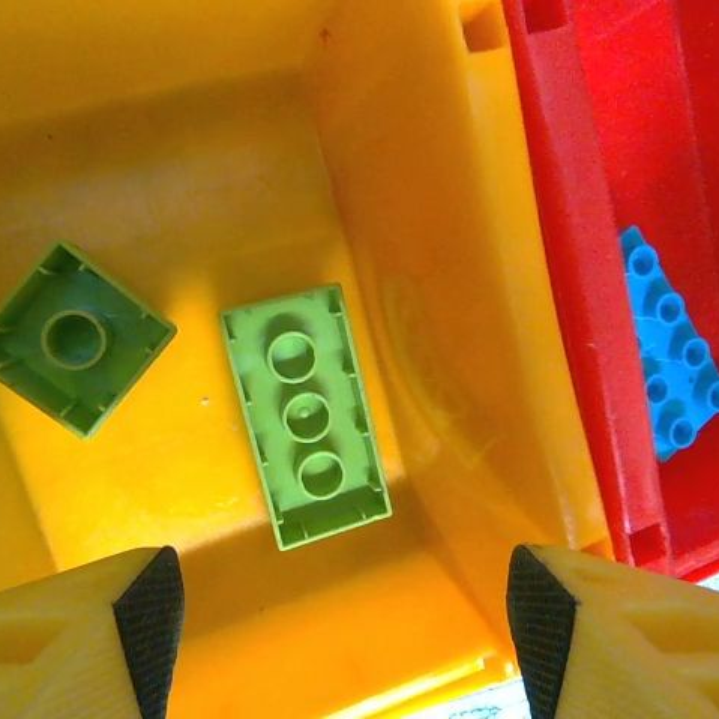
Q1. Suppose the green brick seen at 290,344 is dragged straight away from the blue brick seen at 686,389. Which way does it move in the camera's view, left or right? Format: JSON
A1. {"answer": "left"}

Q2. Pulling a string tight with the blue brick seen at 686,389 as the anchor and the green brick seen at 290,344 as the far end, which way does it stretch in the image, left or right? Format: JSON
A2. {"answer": "left"}

